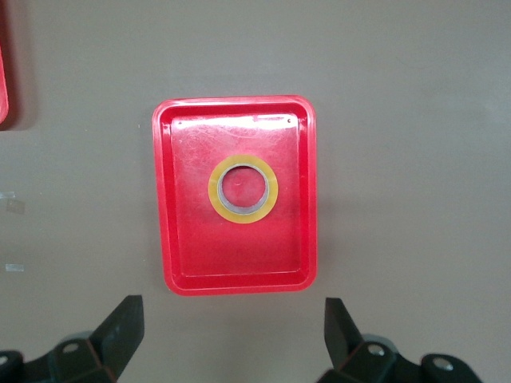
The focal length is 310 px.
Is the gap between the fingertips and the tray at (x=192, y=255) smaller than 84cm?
yes
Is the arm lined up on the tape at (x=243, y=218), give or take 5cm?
yes
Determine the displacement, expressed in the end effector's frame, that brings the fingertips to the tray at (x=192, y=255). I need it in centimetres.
10.4cm to the left, 9.9cm down, 38.6cm forward
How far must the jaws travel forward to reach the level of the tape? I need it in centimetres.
33.8cm
